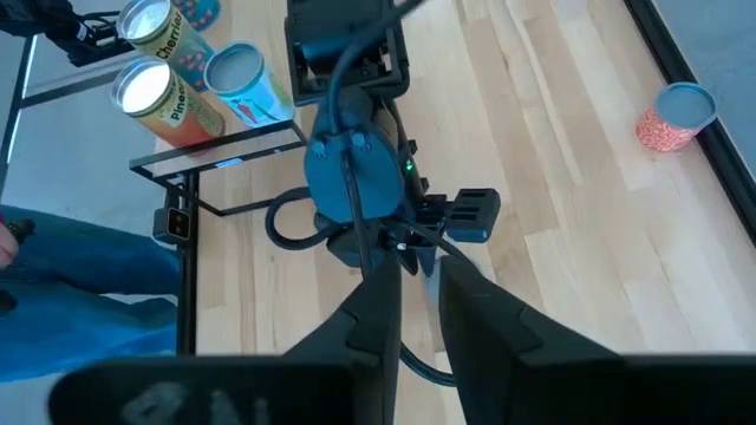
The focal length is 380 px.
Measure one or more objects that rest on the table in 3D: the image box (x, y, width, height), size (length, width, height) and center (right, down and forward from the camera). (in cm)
red patterned can: [636, 83, 81, 69]; [7.2, 6.0, 5.5]; [36.8, -11.3, 47.3] cm

